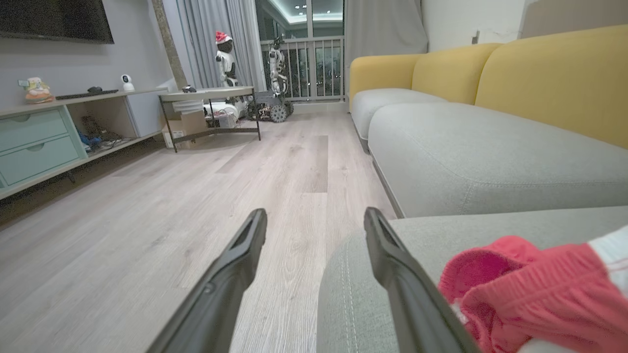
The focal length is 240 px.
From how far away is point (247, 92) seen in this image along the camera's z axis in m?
2.038

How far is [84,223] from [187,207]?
46.9 cm

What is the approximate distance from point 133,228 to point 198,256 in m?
0.433

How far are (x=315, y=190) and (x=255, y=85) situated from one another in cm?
281.9

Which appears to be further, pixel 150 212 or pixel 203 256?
pixel 150 212

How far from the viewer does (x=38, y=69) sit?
1519mm

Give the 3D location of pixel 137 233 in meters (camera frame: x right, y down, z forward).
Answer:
(-0.739, 0.236, 1.022)

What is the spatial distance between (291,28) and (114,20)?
220.1 cm

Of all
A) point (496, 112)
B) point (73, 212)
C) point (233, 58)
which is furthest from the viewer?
point (233, 58)

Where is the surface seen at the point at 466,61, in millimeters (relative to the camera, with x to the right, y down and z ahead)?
(953, -722, 1506)

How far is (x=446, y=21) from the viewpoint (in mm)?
2430

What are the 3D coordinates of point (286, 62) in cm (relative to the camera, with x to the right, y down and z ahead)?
(-37.7, -163.3, 347.2)

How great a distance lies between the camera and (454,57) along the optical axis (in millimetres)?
1667

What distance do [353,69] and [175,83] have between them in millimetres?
1940

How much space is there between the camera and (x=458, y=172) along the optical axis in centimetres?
57.1

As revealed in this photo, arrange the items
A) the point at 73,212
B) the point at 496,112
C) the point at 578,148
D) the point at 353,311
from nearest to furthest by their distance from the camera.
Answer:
the point at 353,311, the point at 578,148, the point at 496,112, the point at 73,212

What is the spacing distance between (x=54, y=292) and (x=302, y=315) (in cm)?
80.1

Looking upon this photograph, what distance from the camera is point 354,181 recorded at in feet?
4.448

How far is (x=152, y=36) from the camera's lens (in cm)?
252.1

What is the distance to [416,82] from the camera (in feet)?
7.853

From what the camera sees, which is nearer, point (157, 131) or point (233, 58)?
point (157, 131)

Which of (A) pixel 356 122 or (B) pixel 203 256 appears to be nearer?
(B) pixel 203 256

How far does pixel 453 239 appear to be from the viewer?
320 mm
